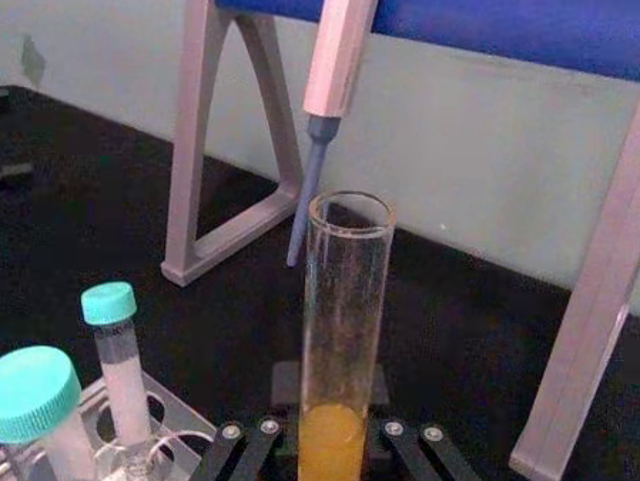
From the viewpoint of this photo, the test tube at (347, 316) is 12 cm away.
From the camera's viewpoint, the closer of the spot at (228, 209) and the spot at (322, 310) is the spot at (322, 310).
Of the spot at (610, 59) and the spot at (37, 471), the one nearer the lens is the spot at (37, 471).
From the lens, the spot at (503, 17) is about 26 cm away.
